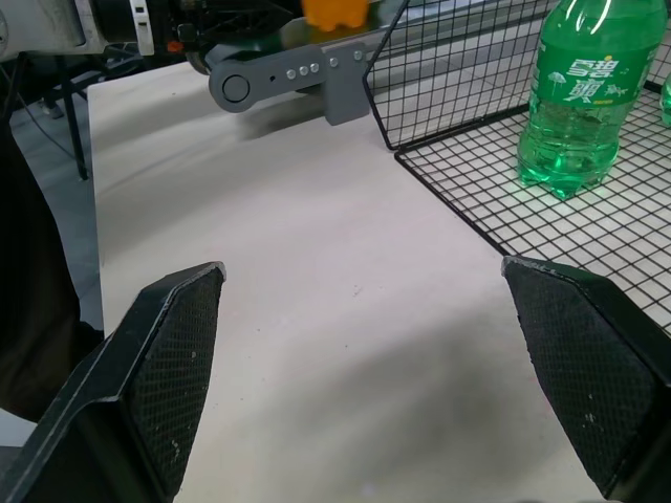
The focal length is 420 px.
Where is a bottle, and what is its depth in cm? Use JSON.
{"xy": [600, 44], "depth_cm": 22.0}
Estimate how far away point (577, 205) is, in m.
0.28
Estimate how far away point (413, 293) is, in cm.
23.6
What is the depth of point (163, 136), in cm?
39.9
